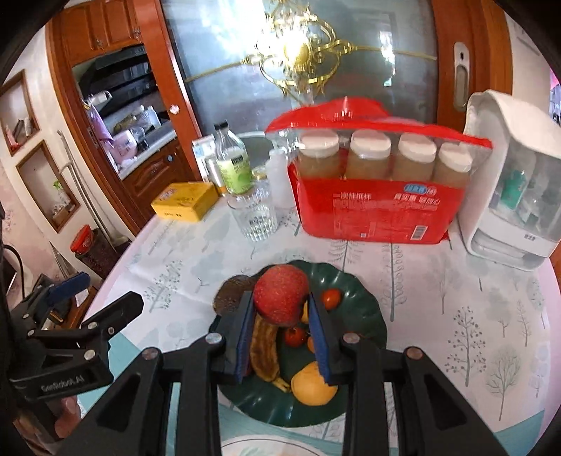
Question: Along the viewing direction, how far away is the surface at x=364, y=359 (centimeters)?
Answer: The camera is 6.5 cm from the surface at x=364, y=359.

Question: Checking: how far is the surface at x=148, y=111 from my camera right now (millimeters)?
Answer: Around 1142 mm.

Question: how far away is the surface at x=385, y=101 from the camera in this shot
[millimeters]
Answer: The depth is 342 mm.

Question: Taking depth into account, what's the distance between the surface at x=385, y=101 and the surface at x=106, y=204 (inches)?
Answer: That's roughly 61.0 in.

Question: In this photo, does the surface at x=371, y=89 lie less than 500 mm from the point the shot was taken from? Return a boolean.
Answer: true

